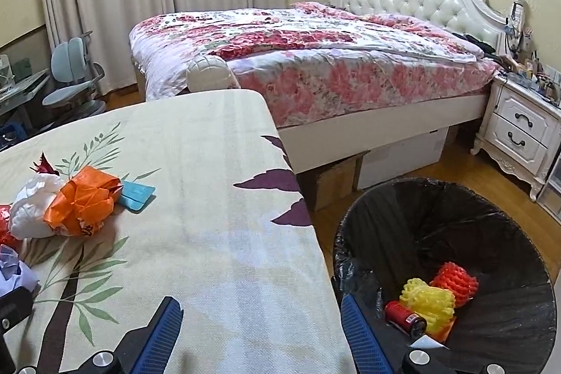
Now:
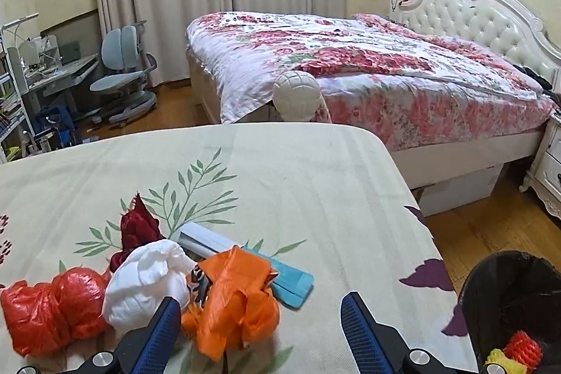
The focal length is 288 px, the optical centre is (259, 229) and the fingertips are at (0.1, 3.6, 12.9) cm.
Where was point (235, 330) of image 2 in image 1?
[72, 212]
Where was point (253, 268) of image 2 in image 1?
[97, 177]
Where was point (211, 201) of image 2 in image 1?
[101, 157]
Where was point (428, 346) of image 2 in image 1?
[253, 233]
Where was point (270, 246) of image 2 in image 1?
[133, 177]
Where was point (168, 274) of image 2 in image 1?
[48, 192]
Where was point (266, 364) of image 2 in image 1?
[107, 251]
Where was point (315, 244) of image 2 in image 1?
[168, 171]
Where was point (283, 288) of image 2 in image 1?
[129, 198]
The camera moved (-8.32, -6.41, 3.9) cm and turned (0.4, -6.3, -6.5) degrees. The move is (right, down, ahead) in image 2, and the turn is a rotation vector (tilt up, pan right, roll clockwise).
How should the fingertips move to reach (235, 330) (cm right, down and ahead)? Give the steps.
Same point in image 1: (72, 212)
Lens distortion: too large to triangulate
Estimated depth ≈ 11.4 cm
Right of the camera ≈ -1.0 cm
Down from the camera ≈ 4.2 cm
Offset = (right, down, depth) − fingertips = (-1.0, 4.2, 11.4) − (0.1, 3.6, 12.9) = (-1.1, 0.6, -1.5) cm
Would closing now pinch that exact spot? yes
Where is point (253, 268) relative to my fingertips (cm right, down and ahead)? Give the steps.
Same point in image 1: (97, 177)
Lens distortion: too large to triangulate
Estimated depth ≈ 13.8 cm
Right of the camera = (x − centre x) × depth / focal length = (253 − 259) × 13.8 / 288 = -0.3 cm
Down from the camera = (y − centre y) × depth / focal length = (268 − 229) × 13.8 / 288 = 1.9 cm
Offset = (right, down, depth) − fingertips = (-0.3, 1.9, 13.8) − (0.1, 3.6, 12.9) = (-0.4, -1.7, 0.9) cm
Would closing now pinch that exact spot? maybe
